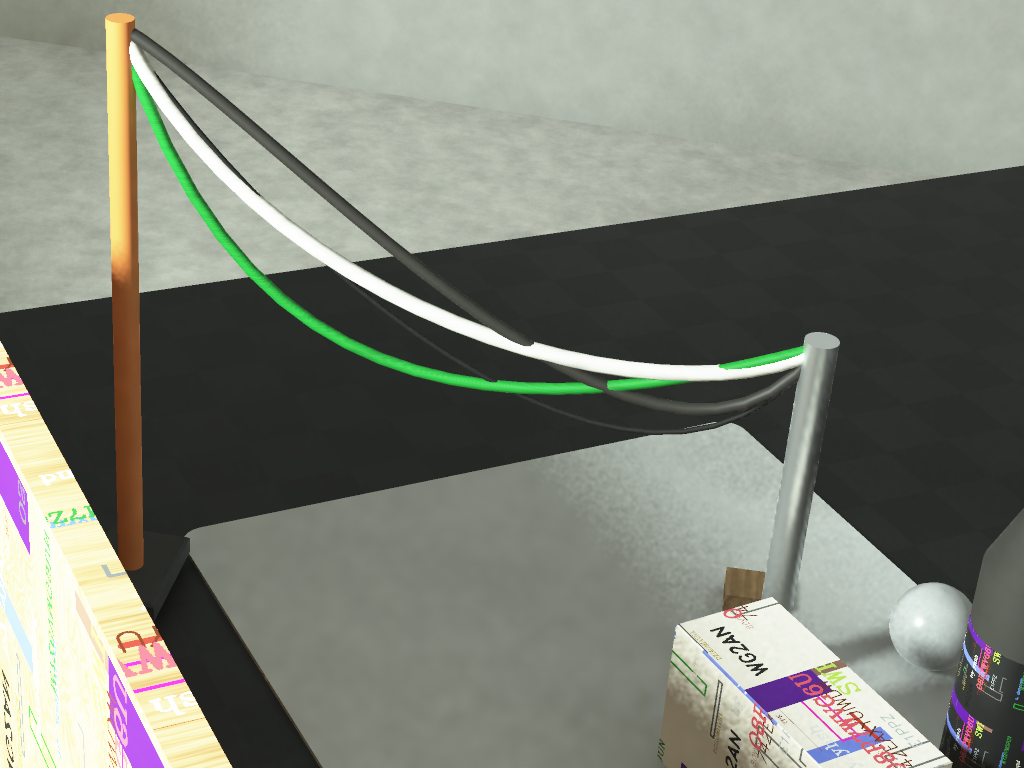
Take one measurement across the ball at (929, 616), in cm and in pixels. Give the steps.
Real span ≈ 5.5 cm
Endpoints: (918, 666), (937, 583)
Span in the image = √((937 − 918)² + (666 − 583)²) = 85 px
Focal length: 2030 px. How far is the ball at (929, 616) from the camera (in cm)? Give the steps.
Depth = focal length × real span / span in the image = 2030 × 5.5 / 85 = 131.4 cm
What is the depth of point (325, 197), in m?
1.176
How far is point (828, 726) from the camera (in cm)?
110.0
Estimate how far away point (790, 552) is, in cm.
123.9
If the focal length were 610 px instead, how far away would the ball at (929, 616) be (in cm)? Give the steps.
Depth = focal length × real span / span in the image = 610 × 5.5 / 85 = 39.5 cm
